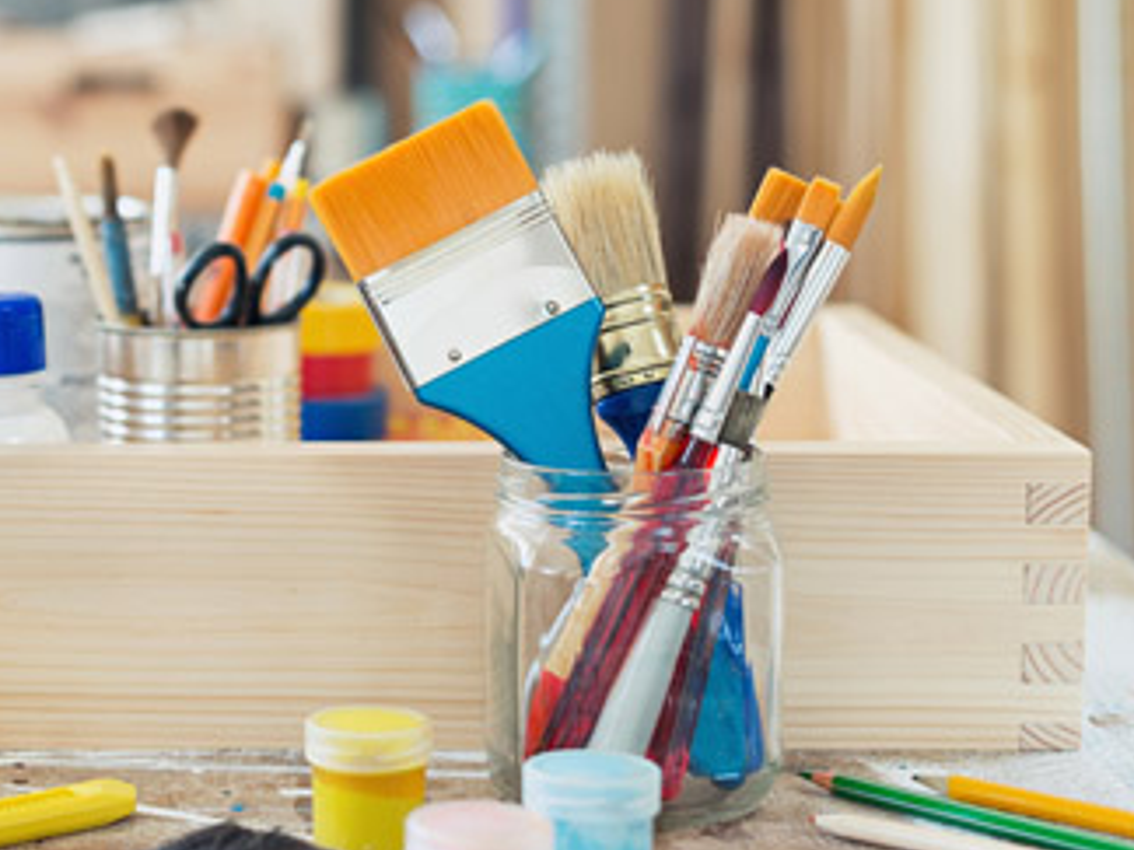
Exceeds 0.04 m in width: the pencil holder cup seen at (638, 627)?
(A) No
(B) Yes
B
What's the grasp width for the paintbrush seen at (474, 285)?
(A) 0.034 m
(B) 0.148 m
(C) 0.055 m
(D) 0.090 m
C
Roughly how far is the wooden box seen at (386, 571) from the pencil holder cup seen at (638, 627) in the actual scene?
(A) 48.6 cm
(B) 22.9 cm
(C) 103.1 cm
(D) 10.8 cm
D
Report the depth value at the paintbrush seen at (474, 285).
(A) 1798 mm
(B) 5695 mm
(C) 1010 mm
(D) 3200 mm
C
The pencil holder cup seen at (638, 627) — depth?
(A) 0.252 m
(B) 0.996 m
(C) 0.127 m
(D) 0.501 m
B
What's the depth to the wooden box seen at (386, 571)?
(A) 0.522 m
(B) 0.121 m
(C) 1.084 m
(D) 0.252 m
C
